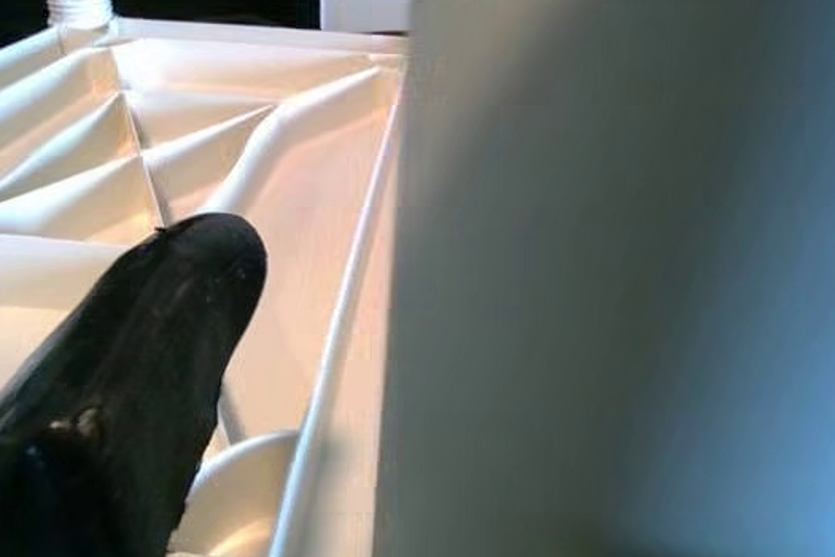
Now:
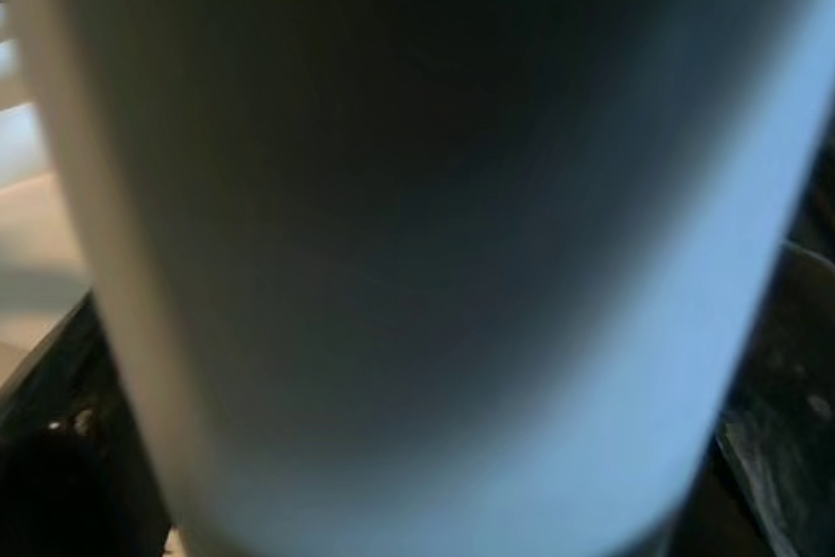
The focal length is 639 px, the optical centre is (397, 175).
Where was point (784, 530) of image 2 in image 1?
out of view
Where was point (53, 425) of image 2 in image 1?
on the gripper
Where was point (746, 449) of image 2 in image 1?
out of view
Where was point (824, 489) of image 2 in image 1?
out of view
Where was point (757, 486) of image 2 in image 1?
out of view
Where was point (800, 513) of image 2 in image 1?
out of view
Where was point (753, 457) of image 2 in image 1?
out of view
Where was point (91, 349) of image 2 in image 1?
on the gripper
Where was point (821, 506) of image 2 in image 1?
out of view
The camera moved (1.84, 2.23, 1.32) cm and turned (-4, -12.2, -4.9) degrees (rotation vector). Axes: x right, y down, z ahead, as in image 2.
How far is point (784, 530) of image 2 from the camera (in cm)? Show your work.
Match in image 1: out of view, so can't triangulate
Depth by eye ≈ 6.1 cm
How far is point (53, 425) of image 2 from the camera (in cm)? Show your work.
Match in image 1: it moves with the camera, so can't triangulate
Depth by eye ≈ 5.9 cm
